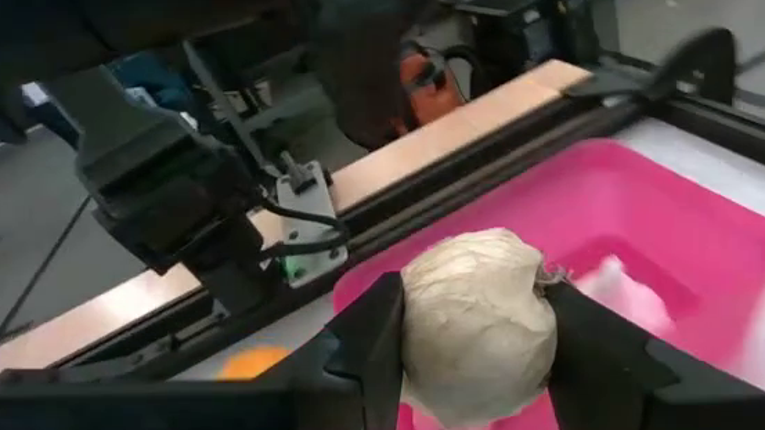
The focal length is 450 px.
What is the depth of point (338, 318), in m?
0.078
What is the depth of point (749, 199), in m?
0.277
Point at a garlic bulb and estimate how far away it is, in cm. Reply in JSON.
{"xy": [480, 320], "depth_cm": 8.4}
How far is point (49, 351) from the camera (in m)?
0.423
